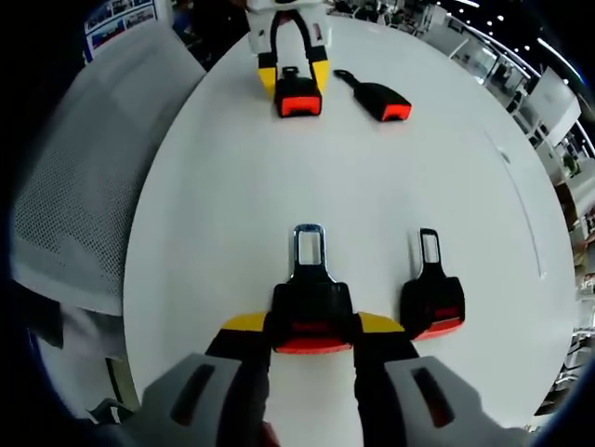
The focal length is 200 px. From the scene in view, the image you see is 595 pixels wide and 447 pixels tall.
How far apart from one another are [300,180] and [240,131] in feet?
0.320

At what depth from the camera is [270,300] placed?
0.428 feet

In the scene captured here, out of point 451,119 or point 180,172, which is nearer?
point 180,172

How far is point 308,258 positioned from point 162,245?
0.129m

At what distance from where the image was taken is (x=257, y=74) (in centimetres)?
25.4

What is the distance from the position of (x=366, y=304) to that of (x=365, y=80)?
34.0 centimetres

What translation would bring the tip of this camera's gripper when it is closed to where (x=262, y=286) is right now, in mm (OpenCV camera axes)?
(-33, -20, 8)

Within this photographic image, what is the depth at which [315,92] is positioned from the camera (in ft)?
0.582

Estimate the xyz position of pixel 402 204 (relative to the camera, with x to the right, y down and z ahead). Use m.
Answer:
(0.089, -0.021, 0.163)

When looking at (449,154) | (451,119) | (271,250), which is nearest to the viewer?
(271,250)

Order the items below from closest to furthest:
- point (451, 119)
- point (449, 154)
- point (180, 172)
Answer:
point (180, 172)
point (449, 154)
point (451, 119)

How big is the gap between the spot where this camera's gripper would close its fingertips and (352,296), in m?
0.034

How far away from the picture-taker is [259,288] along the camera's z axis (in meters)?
0.133

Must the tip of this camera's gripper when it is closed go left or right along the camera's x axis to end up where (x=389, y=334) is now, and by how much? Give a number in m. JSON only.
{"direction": "right", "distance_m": 0.037}

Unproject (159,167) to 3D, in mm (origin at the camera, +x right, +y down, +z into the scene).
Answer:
(-167, -70, 175)

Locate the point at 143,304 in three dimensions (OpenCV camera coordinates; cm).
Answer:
(-14.1, 6.7, 12.0)

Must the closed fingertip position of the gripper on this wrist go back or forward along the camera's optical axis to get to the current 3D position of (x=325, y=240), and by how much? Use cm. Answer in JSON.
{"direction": "forward", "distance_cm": 2.3}

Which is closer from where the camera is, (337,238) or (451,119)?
(337,238)

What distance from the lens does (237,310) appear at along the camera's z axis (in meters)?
0.126

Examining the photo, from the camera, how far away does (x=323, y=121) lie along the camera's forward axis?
201mm

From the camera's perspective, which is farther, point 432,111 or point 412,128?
point 432,111

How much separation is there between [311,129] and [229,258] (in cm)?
15.4

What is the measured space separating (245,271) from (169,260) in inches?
2.80

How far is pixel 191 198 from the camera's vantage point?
0.159 meters

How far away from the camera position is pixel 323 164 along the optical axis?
0.577 feet

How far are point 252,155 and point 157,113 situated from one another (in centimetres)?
20.3

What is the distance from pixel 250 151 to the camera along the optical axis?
18.1 centimetres
